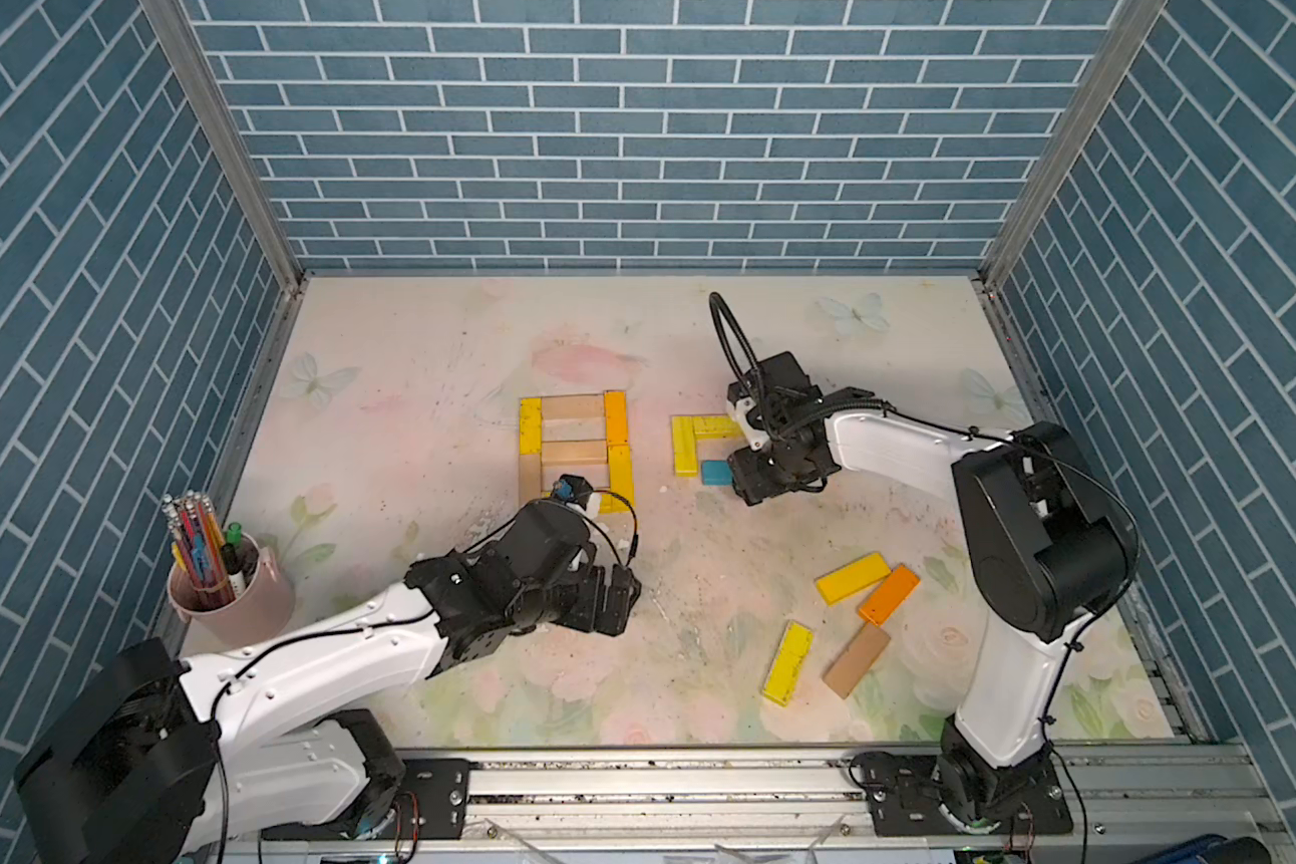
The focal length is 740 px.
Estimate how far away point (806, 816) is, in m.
0.75
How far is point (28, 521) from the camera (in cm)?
70.9
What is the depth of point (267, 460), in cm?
101.2
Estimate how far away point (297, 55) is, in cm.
97.1
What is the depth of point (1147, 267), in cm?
91.6
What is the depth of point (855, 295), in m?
1.23
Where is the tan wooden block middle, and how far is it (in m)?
(532, 471), 0.989 m
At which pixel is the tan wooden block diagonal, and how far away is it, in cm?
(552, 450), 101.1 cm
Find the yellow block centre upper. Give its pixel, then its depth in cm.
(621, 466), 99.4 cm
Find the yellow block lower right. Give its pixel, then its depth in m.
(781, 673), 0.827 m
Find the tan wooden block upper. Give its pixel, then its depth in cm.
(555, 407), 105.6 cm
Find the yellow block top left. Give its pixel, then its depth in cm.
(531, 410), 104.4 cm
